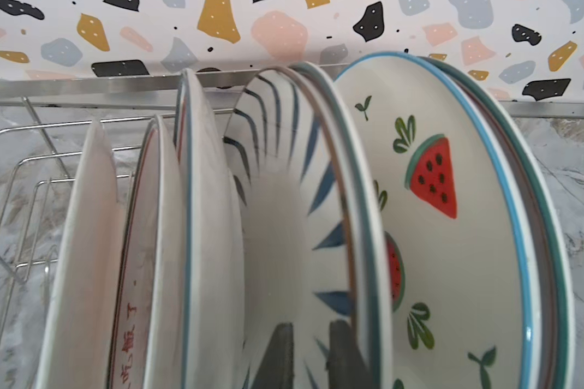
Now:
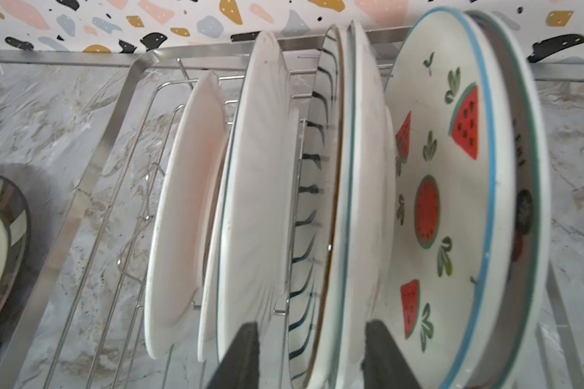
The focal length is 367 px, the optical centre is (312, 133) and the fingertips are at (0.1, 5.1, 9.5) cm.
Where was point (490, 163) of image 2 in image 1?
[515, 233]
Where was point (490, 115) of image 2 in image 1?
[502, 175]
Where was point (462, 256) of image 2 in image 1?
[448, 327]
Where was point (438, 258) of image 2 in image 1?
[409, 327]
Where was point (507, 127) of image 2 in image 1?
[516, 189]
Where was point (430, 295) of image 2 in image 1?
[403, 371]
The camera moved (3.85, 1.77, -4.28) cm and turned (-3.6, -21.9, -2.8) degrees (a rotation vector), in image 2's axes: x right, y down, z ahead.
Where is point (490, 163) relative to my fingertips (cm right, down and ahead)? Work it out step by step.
In image 1: (515, 233)
Lens distortion: small
With the camera's turn undone = (515, 233) rotated by (3.6, 21.9, 2.8) degrees = (747, 258)
Parallax in x = 747 - 490 = 257 px
Pixels from centre = 747 - 312 = 435 px
Depth = (focal length * move right - pixels from centre * move ahead) / parallax = (367 * 3.85 - 435 * (-4.28)) / 257 = (1412.95 - (-1861.8)) / 257 = 3274.75 / 257 = 12.7 cm
Right of the camera = (x - centre x) * depth / focal length = (490 - 312) * 12.7 / 367 = 6.2 cm
Down from the camera = (y - centre y) * depth / focal length = (163 - 133) * 12.7 / 367 = 1.0 cm
Offset = (right, down, depth) - fingertips = (6.2, 1.0, 12.7) - (0.1, 5.1, 9.5) = (6.1, -4.1, 3.2) cm
Between the fingers? no
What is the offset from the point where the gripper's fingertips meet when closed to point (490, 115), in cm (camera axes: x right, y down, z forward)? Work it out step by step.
In image 1: (502, 175)
Lens distortion: small
With the camera's turn undone = (502, 175) rotated by (3.6, 21.9, 2.8) degrees = (732, 179)
Parallax in x = 732 - 490 = 242 px
Pixels from centre = 732 - 312 = 420 px
Depth = (focal length * move right - pixels from centre * move ahead) / parallax = (367 * 3.85 - 420 * (-4.28)) / 242 = (1412.95 - (-1797.6)) / 242 = 3210.55 / 242 = 13.3 cm
Right of the camera = (x - centre x) * depth / focal length = (490 - 312) * 13.3 / 367 = 6.5 cm
Down from the camera = (y - centre y) * depth / focal length = (115 - 133) * 13.3 / 367 = -0.7 cm
Offset = (right, down, depth) - fingertips = (6.5, -0.7, 13.3) - (0.1, 5.1, 9.5) = (6.4, -5.8, 3.8) cm
Between the fingers? no
